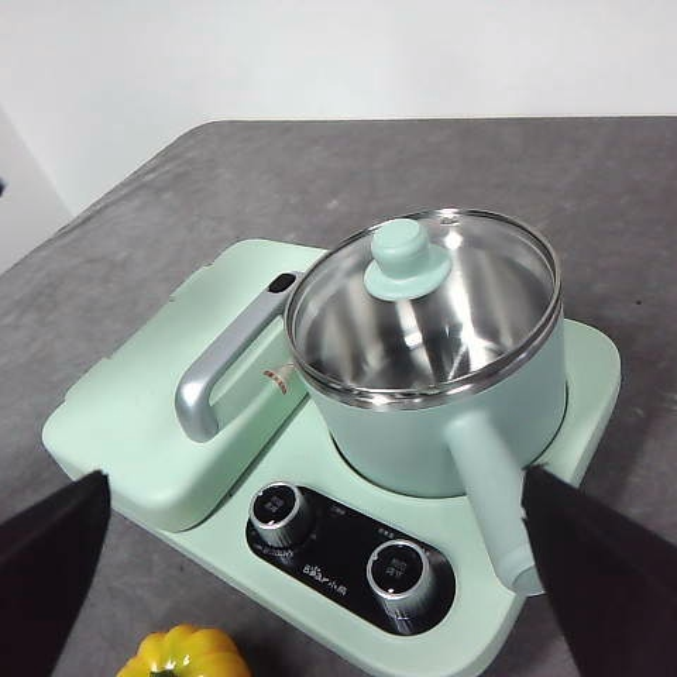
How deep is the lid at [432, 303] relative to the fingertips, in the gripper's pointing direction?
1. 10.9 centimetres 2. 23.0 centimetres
2.
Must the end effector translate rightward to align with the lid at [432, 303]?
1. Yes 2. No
1.
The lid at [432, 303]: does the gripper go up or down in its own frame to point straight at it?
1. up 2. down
2.
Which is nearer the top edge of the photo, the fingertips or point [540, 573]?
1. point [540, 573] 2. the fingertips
2.
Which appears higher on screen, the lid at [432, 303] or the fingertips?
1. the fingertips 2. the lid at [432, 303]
2.
